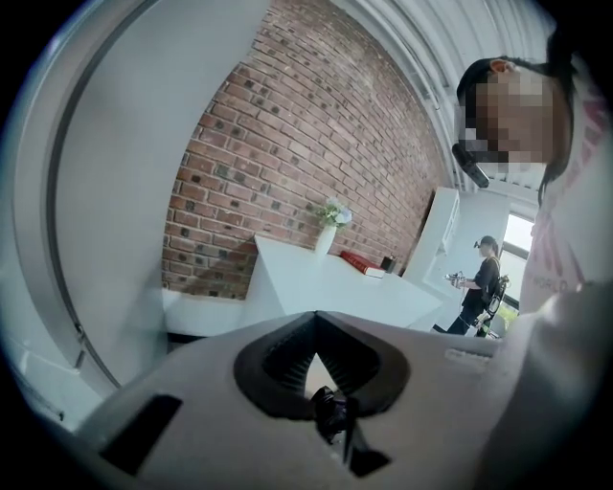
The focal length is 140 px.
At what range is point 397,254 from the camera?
149.0 cm

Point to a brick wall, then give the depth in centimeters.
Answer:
[287,163], 63.8 centimeters

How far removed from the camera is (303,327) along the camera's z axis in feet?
0.295

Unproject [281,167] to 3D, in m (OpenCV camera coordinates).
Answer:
(-0.144, -0.369, 0.630)

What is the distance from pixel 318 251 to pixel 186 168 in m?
0.745

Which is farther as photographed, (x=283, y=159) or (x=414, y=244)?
(x=414, y=244)

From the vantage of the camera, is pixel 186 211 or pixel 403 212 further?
pixel 403 212

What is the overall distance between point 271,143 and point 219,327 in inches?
40.56

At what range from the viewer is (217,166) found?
499 mm

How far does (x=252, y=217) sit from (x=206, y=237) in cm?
23.4

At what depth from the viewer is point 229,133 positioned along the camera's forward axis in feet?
1.540

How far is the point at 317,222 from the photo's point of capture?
0.836m

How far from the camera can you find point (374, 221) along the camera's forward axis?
108.5cm

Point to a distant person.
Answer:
(483,283)

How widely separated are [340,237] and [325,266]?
0.362 metres

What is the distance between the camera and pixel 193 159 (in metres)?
0.441

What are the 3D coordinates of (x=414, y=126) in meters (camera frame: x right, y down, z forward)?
(0.985, -1.132, 0.974)

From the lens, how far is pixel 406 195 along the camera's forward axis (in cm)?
121.3

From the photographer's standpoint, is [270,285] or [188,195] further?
[188,195]

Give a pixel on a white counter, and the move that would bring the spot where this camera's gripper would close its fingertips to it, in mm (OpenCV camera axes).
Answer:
(335, 283), offset (81, 92, 406)
